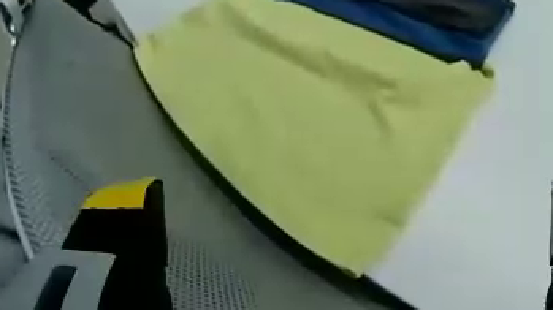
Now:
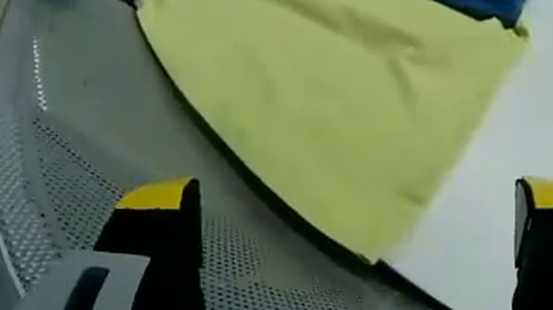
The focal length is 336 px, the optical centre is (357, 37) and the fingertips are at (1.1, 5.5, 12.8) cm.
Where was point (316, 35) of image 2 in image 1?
[300, 78]
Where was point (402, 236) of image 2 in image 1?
[382, 254]
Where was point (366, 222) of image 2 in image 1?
[349, 241]
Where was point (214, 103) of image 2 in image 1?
[208, 137]
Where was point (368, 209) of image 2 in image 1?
[350, 230]
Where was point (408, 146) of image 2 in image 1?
[385, 175]
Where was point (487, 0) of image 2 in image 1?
[456, 45]
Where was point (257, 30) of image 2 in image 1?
[247, 74]
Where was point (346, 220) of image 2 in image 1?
[330, 240]
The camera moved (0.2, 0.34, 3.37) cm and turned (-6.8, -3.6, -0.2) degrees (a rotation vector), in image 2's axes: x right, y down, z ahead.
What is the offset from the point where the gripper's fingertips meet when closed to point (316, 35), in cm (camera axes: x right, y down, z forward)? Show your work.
Same point in image 1: (300, 78)
Lens distortion: small
Corrected for the turn = (300, 78) rotated by (6.8, 3.6, 0.2) degrees = (322, 38)
Disparity in x = 322 − 316 = 6 px, too small to triangulate
Depth by eye ≈ 30.7 cm
Right of the camera = (x − centre x) × depth / focal length = (316 − 357) × 30.7 / 336 = -3.7 cm
Down from the camera = (y − centre y) × depth / focal length = (35 − 37) × 30.7 / 336 = -0.2 cm
Offset = (right, down, depth) − fingertips = (-3.7, -0.2, 30.7) − (1.1, 5.5, 12.8) = (-4.8, -5.7, 17.9) cm
Is that point where the fingertips would close? no
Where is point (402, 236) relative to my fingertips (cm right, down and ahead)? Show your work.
Same point in image 1: (382, 254)
Lens distortion: too large to triangulate
Depth by eye ≈ 19.1 cm
Right of the camera ≈ 2.9 cm
Down from the camera ≈ 13.1 cm
Offset = (right, down, depth) − fingertips = (2.9, 13.1, 19.1) − (1.1, 5.5, 12.8) = (1.8, 7.6, 6.3) cm
Is that point where the fingertips would close? no
